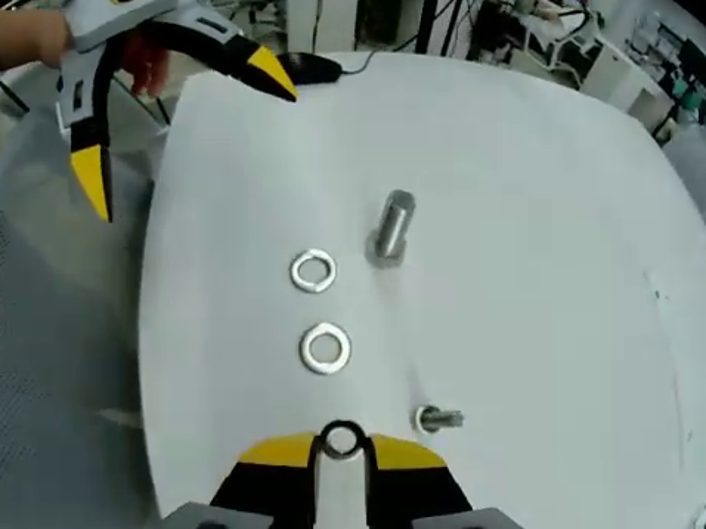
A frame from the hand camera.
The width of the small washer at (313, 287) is 35 mm.
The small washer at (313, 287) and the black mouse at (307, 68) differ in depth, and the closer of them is the small washer.
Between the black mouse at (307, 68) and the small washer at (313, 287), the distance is 312 mm.
